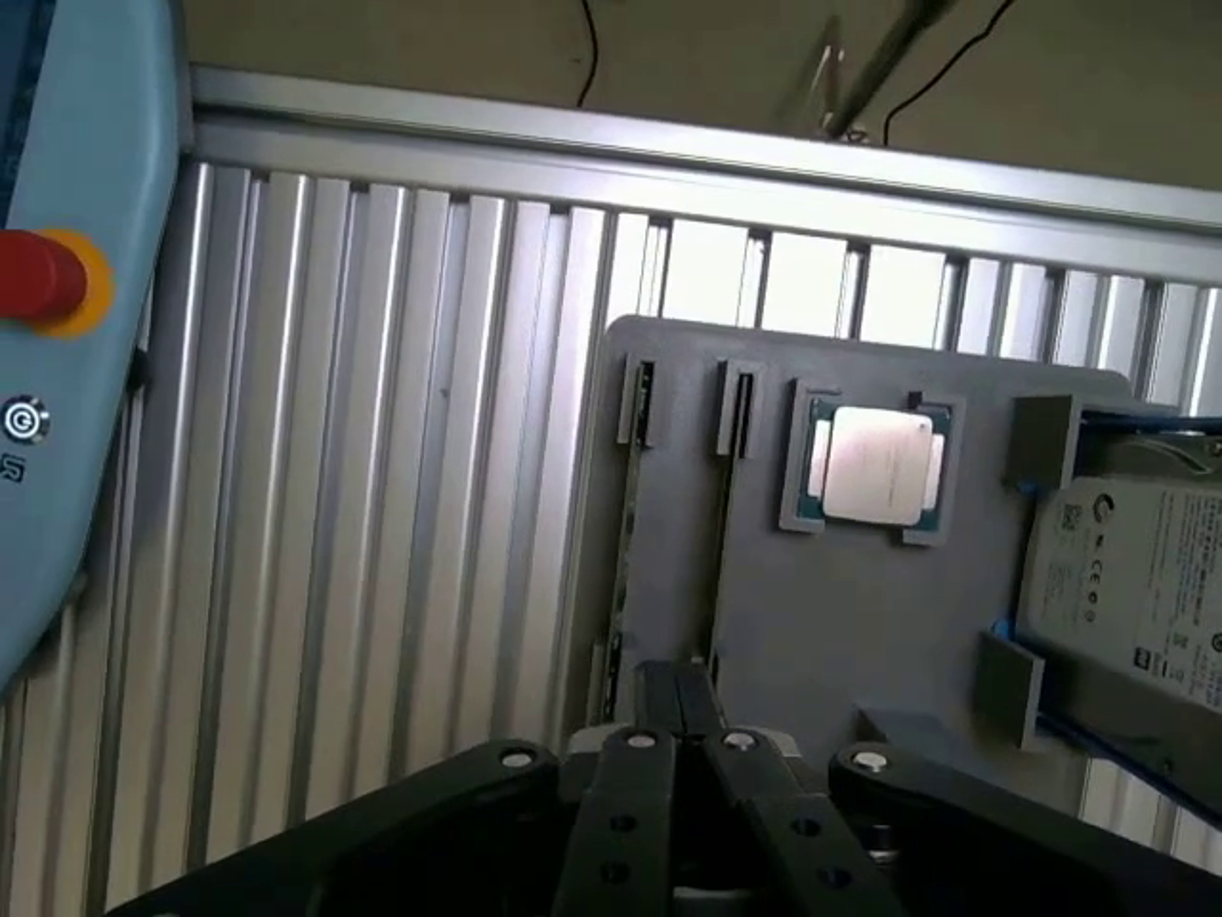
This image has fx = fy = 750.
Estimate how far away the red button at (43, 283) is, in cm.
23.8
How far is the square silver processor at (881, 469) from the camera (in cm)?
27.9
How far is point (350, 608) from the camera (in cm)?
30.4
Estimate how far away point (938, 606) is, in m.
0.295
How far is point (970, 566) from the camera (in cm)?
29.4
